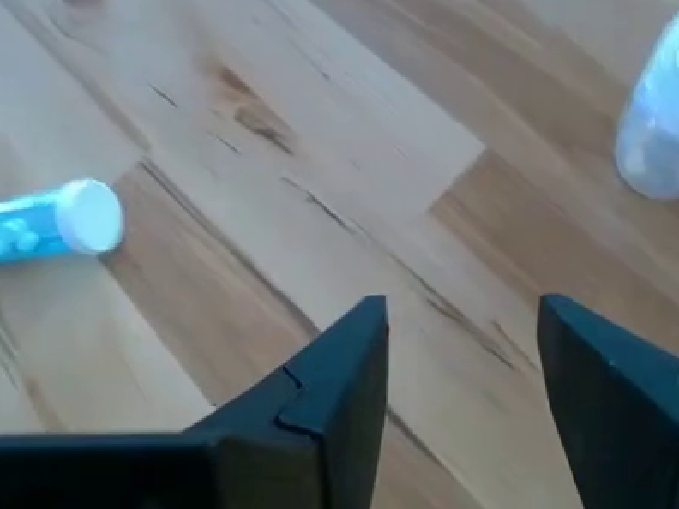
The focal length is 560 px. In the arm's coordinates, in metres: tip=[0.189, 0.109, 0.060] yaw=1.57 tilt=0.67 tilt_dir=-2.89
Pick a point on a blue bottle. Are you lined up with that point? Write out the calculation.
Blue bottle: at (26, 227)
Spot straight below the gripper: (498, 344)
Offset right in the picture ≈ -0.170 m
Offset up in the picture ≈ 0.042 m
Picture right, in the arm's axes = (cos(yaw), sin(yaw)) = (cos(1.57), sin(1.57)) = (0.001, 1.000)
Picture up, in the arm's axes = (-sin(yaw), cos(yaw)) = (-1.000, 0.001)
Move = offset right × picture right + offset up × picture up = -0.170 × (0.001, 1.000) + 0.042 × (-1.000, 0.001) = (-0.042, -0.170) m
Goal = tip + move = (0.189, 0.109) + (-0.042, -0.170) = (0.147, -0.061) m
Length of the move = √((-0.042)² + (-0.170)²) = 0.175 m
Lined up (within 0.02 m)? 0.175 ≥ 0.02, so no
